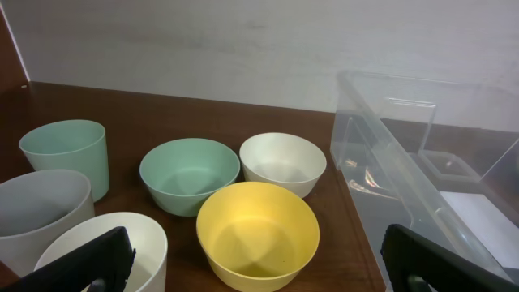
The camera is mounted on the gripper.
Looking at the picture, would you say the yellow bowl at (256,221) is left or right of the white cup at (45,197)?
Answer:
right
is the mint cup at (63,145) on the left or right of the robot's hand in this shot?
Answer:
left
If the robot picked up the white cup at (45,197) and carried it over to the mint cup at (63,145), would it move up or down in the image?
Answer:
up
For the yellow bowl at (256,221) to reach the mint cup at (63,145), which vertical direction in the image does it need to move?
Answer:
up
